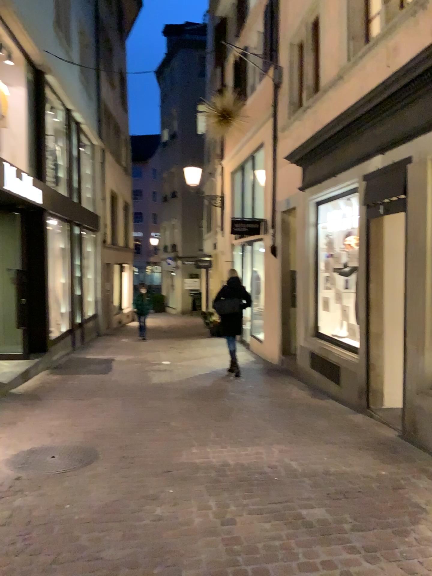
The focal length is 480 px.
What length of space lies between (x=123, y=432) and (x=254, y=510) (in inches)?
77.3

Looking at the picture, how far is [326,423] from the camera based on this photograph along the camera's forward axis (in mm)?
4723

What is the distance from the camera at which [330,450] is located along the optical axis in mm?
3982

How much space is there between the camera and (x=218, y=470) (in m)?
3.62

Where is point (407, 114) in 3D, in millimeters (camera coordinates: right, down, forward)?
(1667, -1448, 4152)

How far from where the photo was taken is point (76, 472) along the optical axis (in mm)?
3594

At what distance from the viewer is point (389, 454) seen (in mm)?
3857

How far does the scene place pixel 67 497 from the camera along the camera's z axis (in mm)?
3172

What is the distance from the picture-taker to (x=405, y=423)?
165 inches

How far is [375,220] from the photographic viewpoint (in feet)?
15.4

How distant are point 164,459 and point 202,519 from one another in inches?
42.3

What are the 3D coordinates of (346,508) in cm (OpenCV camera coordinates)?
(81, 140, 295)

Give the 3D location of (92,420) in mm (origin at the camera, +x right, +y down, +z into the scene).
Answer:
(-1257, 1423, 4898)

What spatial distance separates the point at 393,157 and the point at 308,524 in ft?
10.4

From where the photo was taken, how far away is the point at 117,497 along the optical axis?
318cm
